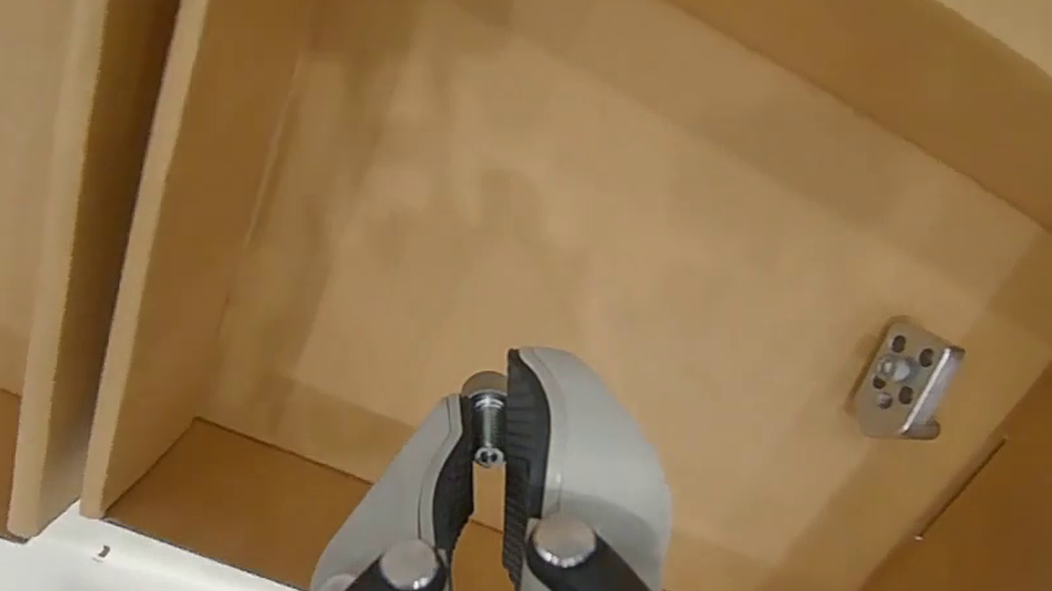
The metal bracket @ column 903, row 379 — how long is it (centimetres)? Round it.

4 centimetres

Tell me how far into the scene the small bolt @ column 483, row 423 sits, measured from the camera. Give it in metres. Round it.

0.13 metres

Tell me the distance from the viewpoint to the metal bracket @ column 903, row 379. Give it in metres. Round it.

0.22 metres

